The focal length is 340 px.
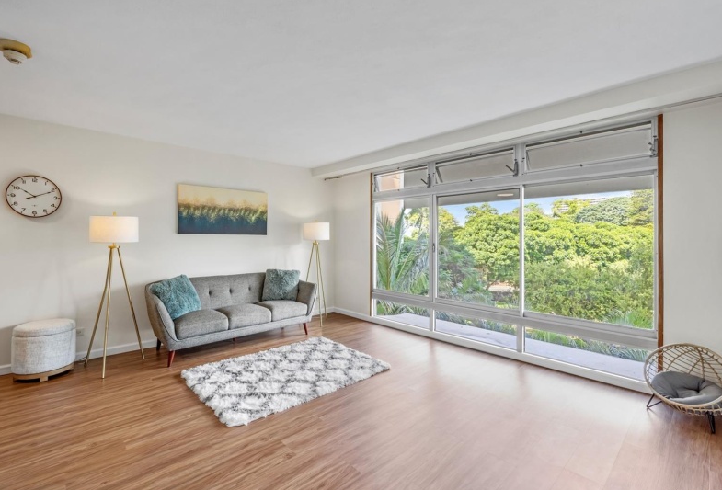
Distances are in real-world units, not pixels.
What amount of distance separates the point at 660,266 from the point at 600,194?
33.4 inches

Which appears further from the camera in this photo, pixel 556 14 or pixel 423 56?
pixel 423 56

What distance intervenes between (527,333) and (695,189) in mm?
2068

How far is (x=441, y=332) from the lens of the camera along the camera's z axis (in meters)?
4.79

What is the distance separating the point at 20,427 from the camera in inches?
96.9

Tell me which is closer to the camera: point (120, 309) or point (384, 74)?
point (384, 74)

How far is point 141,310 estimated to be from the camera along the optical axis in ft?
13.9

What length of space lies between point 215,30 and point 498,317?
3.95m

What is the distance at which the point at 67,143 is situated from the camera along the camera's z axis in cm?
373

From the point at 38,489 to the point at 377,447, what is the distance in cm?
195

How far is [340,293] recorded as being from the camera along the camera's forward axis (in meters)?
6.30

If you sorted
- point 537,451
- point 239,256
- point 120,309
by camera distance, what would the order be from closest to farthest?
point 537,451
point 120,309
point 239,256

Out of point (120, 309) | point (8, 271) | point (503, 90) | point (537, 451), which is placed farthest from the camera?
point (120, 309)

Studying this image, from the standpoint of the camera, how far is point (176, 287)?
13.3 feet

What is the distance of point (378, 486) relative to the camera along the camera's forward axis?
1.91 metres

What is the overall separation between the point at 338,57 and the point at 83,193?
3.48 metres

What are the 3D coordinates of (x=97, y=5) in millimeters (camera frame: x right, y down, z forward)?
(-1394, -1267, 1760)

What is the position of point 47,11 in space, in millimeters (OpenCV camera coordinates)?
(-1709, -1273, 1814)

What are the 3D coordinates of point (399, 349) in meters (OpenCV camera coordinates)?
(0.49, 1.33, 4.27)

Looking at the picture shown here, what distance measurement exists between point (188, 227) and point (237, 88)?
250 centimetres

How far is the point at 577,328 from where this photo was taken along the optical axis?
3505 mm

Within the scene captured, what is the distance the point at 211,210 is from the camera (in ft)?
15.7

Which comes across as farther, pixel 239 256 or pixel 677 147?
pixel 239 256
